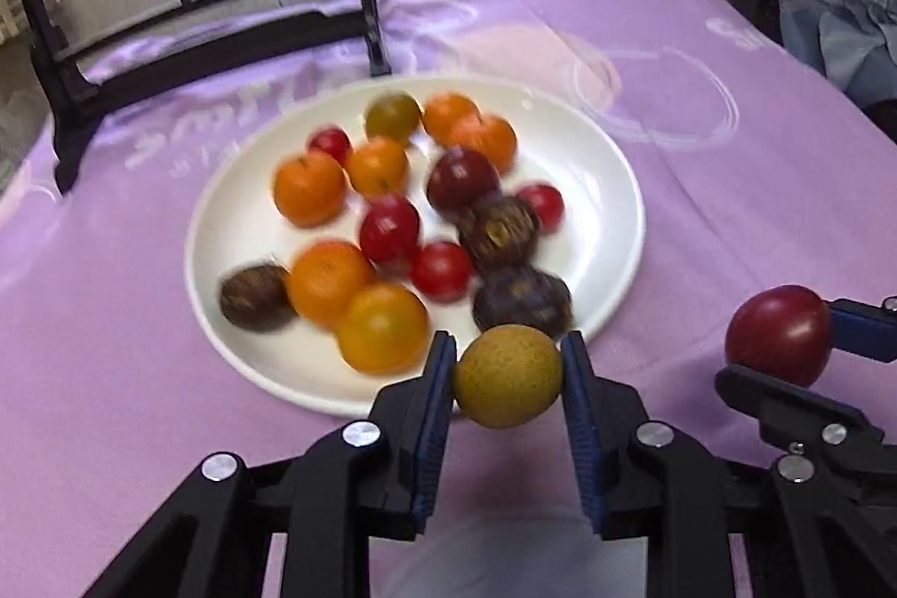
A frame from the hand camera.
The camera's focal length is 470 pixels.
How far should the jaws open to grab the red tomato @ (442,263)?
[a] 2.8 cm
[b] 6.0 cm
[c] 13.0 cm
[a]
Tell me how far it is between the white plate @ (238,229) and the yellow fruit @ (510,374).
[a] 13.4 cm
[b] 22.3 cm
[c] 8.0 cm
[d] 4.8 cm
[b]
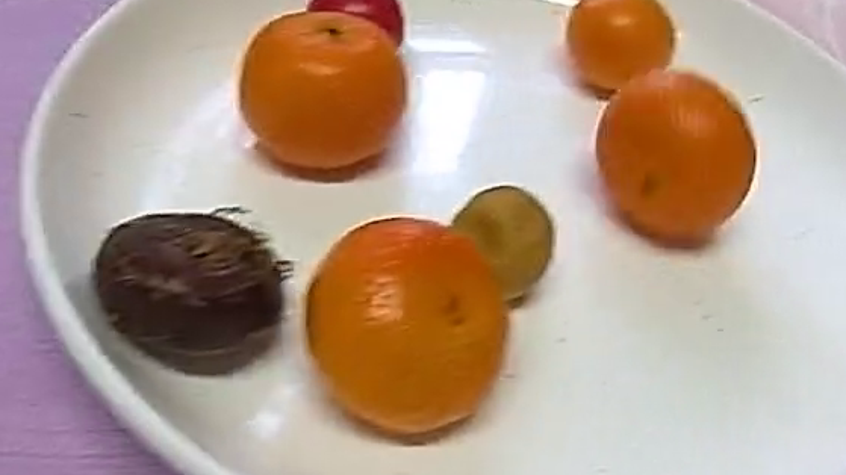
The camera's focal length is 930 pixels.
How far should the jaws open to grab the yellow-orange tomato @ (318,76)?
[a] 9.0 cm
[b] 4.4 cm
[c] 2.1 cm
[b]
Tell me how far it is between the dark fruit @ (183,288) and the white plate @ (772,397).
[a] 14.4 cm
[b] 31.5 cm
[a]
